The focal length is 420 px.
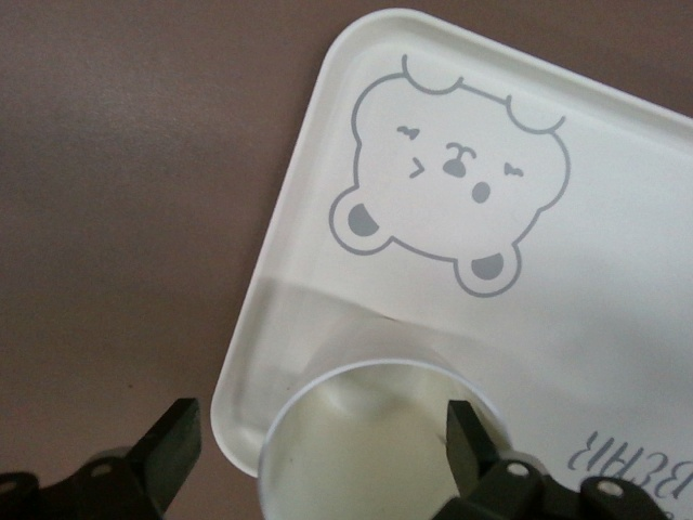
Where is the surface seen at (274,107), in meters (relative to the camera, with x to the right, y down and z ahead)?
(-0.034, -0.071, 0.190)

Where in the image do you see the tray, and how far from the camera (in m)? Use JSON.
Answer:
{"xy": [605, 217], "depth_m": 0.195}

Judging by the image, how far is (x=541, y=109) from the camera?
188 millimetres

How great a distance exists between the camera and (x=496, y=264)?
198mm

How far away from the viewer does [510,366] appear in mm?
205

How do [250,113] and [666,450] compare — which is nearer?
[250,113]

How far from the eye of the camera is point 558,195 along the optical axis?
19.3 cm

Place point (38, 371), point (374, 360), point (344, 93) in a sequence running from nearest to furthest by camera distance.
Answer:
point (374, 360)
point (344, 93)
point (38, 371)

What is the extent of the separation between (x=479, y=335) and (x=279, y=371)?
98 millimetres

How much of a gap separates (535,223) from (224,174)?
0.146m

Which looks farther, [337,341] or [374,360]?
[337,341]

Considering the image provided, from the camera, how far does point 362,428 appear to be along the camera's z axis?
7.58 inches

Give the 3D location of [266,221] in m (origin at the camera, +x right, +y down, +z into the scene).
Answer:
(-0.039, -0.020, 0.197)

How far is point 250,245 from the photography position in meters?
0.199

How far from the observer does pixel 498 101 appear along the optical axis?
187 millimetres

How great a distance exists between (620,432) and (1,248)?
1.040ft

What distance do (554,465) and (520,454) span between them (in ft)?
0.412

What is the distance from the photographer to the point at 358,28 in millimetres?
172
